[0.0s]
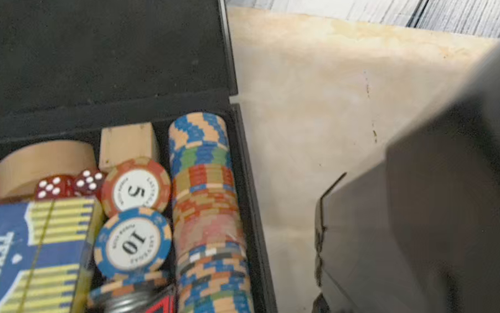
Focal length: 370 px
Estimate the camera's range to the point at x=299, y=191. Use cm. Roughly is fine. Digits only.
29
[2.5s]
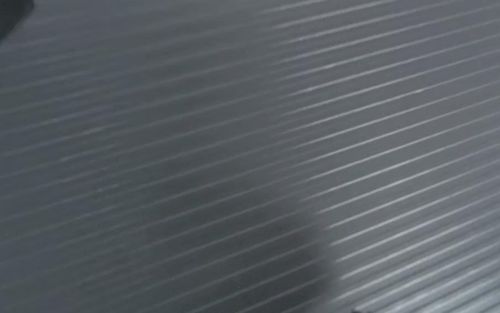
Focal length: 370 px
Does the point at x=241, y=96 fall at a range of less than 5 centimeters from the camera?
no
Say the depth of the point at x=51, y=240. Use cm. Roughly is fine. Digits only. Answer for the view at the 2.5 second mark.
12
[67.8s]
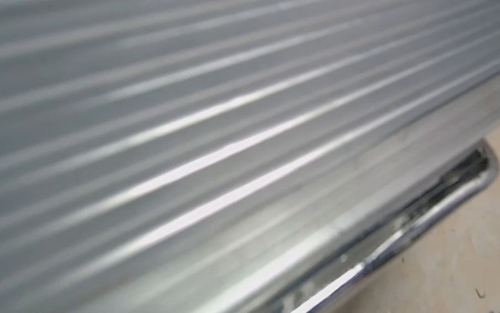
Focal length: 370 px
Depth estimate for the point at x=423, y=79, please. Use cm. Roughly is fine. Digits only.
6
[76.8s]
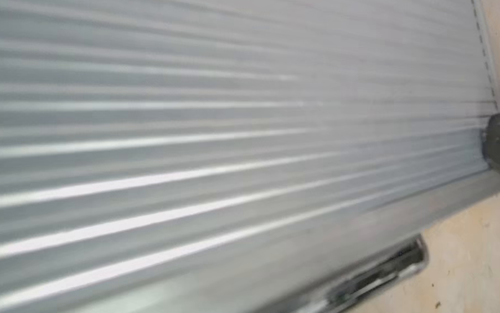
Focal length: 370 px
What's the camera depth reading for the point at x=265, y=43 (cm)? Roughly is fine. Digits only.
7
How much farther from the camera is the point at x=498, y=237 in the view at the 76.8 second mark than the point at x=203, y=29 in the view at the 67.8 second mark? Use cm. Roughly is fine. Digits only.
16
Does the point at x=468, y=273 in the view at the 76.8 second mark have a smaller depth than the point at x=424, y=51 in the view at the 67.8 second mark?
no
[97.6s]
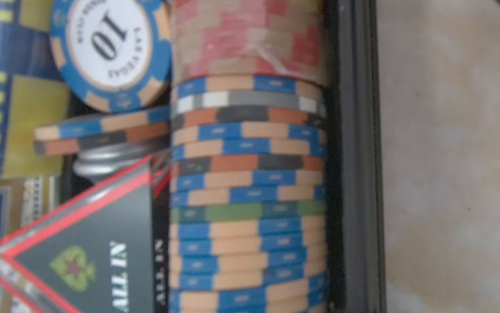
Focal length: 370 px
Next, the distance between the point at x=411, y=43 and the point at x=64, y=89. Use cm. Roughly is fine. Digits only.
10
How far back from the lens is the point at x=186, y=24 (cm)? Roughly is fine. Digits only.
9
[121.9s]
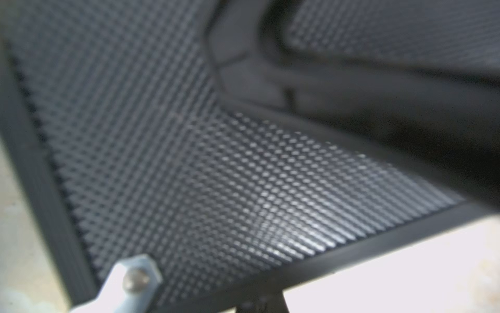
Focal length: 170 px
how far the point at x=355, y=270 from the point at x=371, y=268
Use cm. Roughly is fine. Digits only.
1
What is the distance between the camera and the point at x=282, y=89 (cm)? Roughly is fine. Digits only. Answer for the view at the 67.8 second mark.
6
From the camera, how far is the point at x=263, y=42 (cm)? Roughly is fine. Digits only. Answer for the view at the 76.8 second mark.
7
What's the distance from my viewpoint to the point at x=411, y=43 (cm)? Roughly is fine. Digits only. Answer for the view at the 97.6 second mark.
10
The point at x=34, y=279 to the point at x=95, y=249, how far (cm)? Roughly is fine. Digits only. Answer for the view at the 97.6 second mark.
2
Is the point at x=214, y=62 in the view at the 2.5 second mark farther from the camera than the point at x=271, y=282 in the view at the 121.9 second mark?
yes
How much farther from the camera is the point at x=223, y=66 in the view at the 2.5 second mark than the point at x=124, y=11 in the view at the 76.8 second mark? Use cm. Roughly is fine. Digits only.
5
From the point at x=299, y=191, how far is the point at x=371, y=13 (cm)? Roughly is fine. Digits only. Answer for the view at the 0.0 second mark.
23
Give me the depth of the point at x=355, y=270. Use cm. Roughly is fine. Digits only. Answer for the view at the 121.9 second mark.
11
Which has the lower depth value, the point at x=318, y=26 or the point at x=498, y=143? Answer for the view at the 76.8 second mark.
point at x=318, y=26
